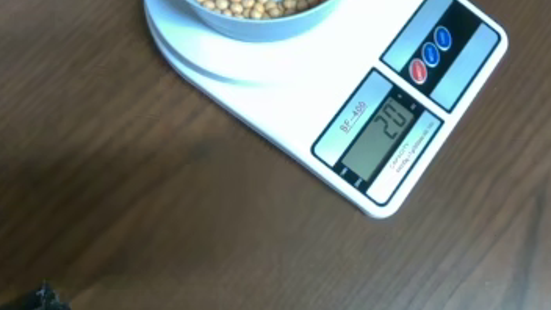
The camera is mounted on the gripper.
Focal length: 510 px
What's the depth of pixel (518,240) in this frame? 30.1 centimeters.
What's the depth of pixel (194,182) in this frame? 31.5 centimeters.
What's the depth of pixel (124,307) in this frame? 29.6 centimeters.
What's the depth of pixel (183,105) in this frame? 32.9 centimeters.
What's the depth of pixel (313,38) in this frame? 29.9 centimeters.
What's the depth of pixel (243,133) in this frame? 32.2 centimeters.
